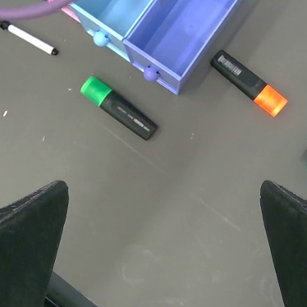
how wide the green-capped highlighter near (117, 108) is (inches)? approx. 1.1 inches
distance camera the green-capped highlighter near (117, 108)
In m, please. approx. 0.399 metres
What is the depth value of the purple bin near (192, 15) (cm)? approx. 41.8 centimetres
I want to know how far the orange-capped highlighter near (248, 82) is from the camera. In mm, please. approx. 397 millimetres
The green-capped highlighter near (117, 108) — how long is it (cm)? approx. 10.6 centimetres
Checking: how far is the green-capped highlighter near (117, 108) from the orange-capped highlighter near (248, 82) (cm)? approx. 16.4 centimetres
